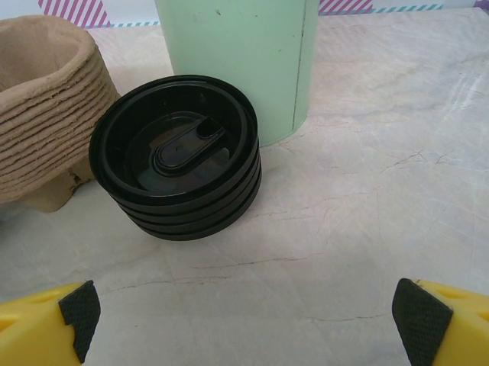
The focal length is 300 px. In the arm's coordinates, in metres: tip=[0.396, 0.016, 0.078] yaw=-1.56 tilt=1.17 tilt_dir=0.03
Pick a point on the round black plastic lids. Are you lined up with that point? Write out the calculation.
Round black plastic lids: pixel (176, 152)
Spot straight below the gripper: (252, 346)
Gap right in the picture ≈ -0.040 m
Gap up in the picture ≈ 0.092 m
Picture right, in the arm's axes = (cos(yaw), sin(yaw)) = (cos(-1.56), sin(-1.56)) = (0.011, -1.000)
Picture up, in the arm's axes = (-sin(yaw), cos(yaw)) = (1.000, 0.011)
Move = gap right × picture right + gap up × picture up = -0.040 × (0.011, -1.000) + 0.092 × (1.000, 0.011) = (0.092, 0.041) m
New position = tip + move = (0.396, 0.016) + (0.092, 0.041) = (0.488, 0.057) m
Distance to move = √(0.092² + 0.041²) = 0.101 m
Lined up (within 0.02 m)? 0.101 ≥ 0.02, so no
